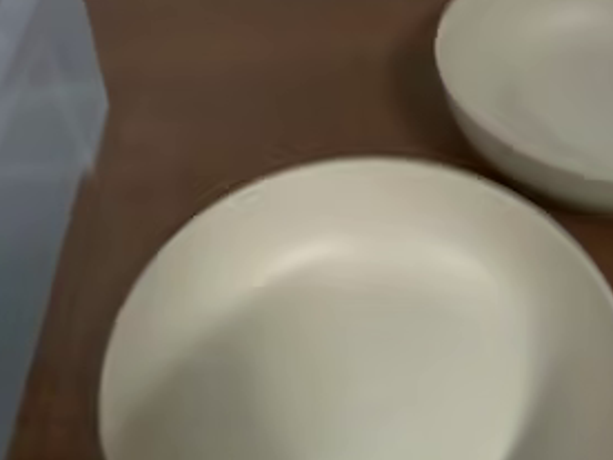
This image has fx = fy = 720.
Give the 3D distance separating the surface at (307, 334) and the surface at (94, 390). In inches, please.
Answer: The distance is about 3.9 in.
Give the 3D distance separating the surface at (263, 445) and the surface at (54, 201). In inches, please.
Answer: The distance is about 6.4 in.
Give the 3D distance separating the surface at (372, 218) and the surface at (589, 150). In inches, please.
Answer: The distance is about 5.6 in.
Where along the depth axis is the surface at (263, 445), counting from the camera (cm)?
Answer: Around 30.9 cm.
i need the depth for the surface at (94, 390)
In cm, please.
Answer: The surface at (94, 390) sits about 33.5 cm away.
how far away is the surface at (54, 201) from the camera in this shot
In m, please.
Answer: 0.369 m, roughly.
